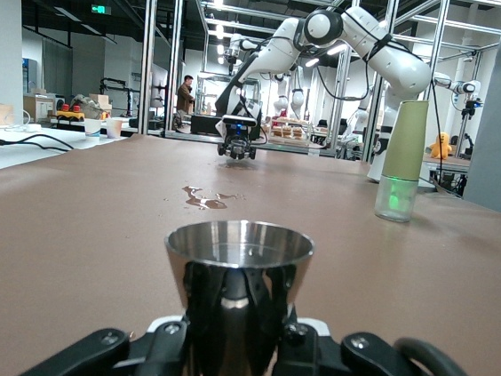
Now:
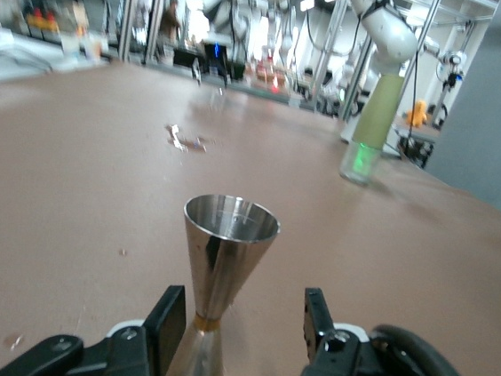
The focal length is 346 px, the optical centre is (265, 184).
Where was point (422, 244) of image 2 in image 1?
[493, 280]
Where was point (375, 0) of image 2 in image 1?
[376, 40]
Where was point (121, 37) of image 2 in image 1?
[139, 113]
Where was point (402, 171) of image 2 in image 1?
[442, 203]
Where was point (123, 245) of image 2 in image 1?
[133, 323]
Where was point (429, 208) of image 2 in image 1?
[486, 238]
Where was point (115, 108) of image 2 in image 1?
[133, 177]
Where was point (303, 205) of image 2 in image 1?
[341, 252]
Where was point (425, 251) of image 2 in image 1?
[500, 289]
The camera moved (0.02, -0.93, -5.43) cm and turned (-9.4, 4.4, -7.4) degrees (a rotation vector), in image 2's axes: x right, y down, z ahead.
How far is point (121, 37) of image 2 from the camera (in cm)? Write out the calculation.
Same point in image 1: (139, 113)
Lens distortion: small
Corrected for the turn = (139, 113) rotated by (9.4, -4.4, 7.4) degrees = (115, 29)
Shift in y = 29 - 37 = -8 px, too small to triangulate
Estimated depth ≈ 160.0 cm
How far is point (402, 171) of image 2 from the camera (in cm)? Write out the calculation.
Same point in image 1: (442, 203)
Lens distortion: small
Corrected for the turn = (442, 203) rotated by (9.4, -4.4, 7.4) degrees = (409, 167)
Shift in x = 409 - 402 = 7 px, too small to triangulate
Estimated depth ≈ 100.5 cm
